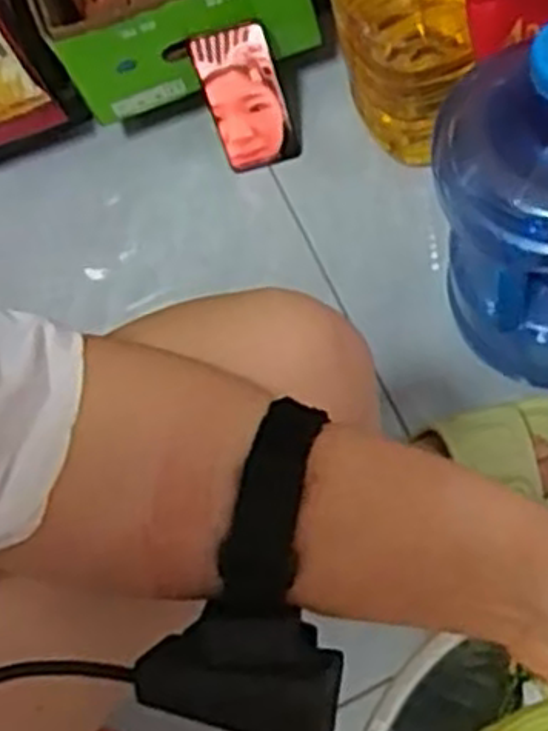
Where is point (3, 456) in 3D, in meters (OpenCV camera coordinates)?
(-0.089, 0.029, 0.353)

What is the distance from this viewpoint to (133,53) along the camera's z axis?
37.26 inches

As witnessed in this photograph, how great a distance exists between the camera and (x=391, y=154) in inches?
40.95

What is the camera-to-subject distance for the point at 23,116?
1000mm

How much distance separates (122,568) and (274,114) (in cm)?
71.2

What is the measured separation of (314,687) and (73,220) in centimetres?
84.4

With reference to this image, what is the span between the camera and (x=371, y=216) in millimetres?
1045

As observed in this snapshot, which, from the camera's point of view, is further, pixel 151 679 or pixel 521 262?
pixel 521 262

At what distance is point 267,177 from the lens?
1.07 metres

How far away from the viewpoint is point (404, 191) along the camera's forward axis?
103.5 cm

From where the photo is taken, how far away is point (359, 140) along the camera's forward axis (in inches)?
41.48

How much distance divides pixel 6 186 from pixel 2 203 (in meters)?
0.02

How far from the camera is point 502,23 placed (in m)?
0.79

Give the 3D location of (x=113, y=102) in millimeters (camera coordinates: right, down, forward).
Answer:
(-162, -270, 1004)

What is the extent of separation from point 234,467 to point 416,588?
0.254 ft

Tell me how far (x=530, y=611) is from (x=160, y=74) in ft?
2.52

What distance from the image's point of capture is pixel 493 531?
34.2 cm

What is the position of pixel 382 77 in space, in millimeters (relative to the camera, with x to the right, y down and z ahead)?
(103, -275, 906)

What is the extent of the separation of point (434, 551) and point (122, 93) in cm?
76.1
